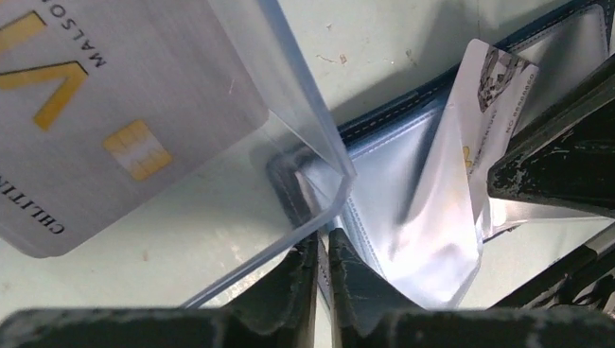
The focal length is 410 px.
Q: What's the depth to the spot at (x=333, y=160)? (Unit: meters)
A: 0.133
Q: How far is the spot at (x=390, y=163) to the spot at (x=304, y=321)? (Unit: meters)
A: 0.084
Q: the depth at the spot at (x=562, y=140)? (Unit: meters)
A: 0.137
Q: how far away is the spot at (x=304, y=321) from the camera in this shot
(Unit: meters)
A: 0.079
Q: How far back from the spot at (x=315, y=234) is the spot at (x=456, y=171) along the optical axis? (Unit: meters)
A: 0.029
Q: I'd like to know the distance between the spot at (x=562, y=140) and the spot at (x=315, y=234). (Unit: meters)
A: 0.092
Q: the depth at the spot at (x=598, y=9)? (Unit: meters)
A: 0.167
